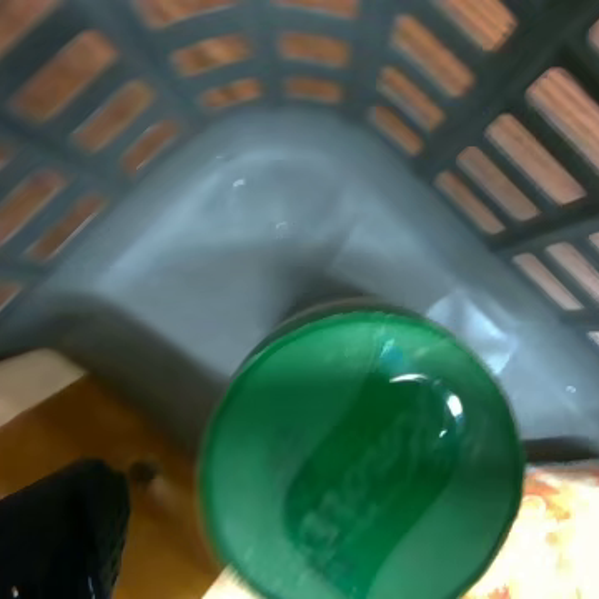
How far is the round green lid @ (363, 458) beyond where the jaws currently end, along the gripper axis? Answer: That'd be 0.4 in.
